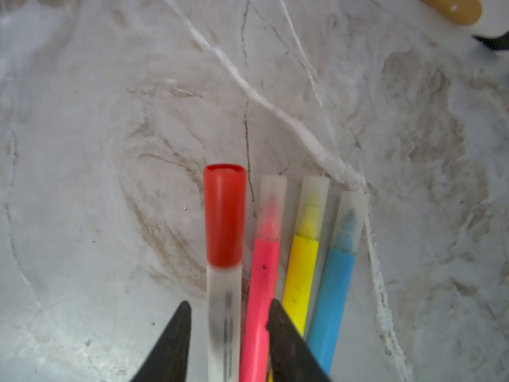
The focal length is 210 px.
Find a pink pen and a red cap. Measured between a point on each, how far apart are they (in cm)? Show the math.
Pink pen: at (254, 352), depth ≈ 12.0 cm
Red cap: at (219, 216), depth ≈ 9.6 cm
Offset across the image ≈ 7.6 cm
Depth offset = 12.0 - 9.6 = 2.4 cm
Distance = sqrt(offset across the image^2 + depth offset^2) = sqrt(7.6^2 + 2.4^2) = 8.0 cm
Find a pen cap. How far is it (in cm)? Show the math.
Pixel: (274, 182)
Edge pixels: (267, 240), (274, 175)
Size in pixels = sqrt((274 - 267)^2 + (240 - 175)^2) = 65 px
True size ≈ 3.8 cm
Depth = focal length * true size / size in pixels = 210 * 3.8 / 65 = 12.3 cm
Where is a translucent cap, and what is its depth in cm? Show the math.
Pixel: (354, 201)
Edge pixels: (342, 251), (356, 192)
Size in pixels = sqrt((356 - 342)^2 + (251 - 192)^2) = 61 px
True size ≈ 3.7 cm
Depth = focal length * true size / size in pixels = 210 * 3.7 / 61 = 12.7 cm
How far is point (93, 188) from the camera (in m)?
0.120
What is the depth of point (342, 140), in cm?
14.3
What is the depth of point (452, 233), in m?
0.156
